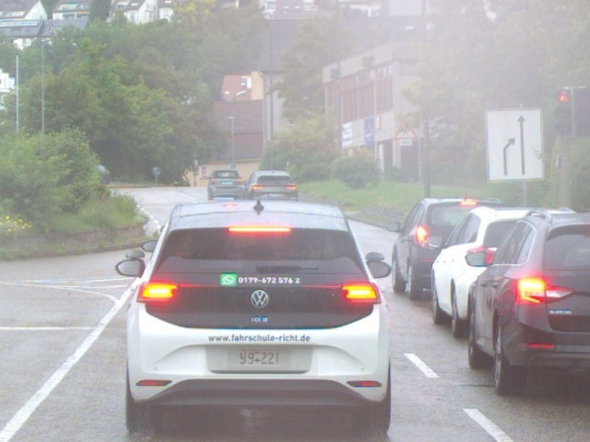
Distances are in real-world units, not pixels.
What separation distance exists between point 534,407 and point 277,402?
3953mm

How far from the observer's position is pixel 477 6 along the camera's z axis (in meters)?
69.6

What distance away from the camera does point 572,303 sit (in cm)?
1864

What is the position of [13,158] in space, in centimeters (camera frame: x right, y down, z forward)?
(-584, -129, 5073)

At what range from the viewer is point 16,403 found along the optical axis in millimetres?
18846

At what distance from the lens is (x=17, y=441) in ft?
51.9

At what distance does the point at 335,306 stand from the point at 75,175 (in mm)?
36448

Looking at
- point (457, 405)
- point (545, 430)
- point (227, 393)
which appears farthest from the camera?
point (457, 405)

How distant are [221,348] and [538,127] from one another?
129 ft

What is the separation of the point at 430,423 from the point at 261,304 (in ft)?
7.60

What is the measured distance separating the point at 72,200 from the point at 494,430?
35180mm

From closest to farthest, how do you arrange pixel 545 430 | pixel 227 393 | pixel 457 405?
pixel 227 393
pixel 545 430
pixel 457 405

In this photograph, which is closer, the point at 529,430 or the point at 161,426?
the point at 161,426

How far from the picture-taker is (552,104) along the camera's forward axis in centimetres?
5423

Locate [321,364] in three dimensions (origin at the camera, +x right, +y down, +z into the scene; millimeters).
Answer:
(165, 897, 15355)

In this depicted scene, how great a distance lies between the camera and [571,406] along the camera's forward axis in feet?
61.7

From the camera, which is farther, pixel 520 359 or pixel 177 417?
pixel 520 359

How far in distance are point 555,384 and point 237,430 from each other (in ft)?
12.0

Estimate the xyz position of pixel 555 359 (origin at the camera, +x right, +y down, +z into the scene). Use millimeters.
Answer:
(1999, 1055, 18767)

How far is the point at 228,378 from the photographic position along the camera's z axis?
15.5m

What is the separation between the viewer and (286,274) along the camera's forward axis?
15.5 metres

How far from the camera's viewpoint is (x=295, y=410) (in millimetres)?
15552

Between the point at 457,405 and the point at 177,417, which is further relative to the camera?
the point at 457,405
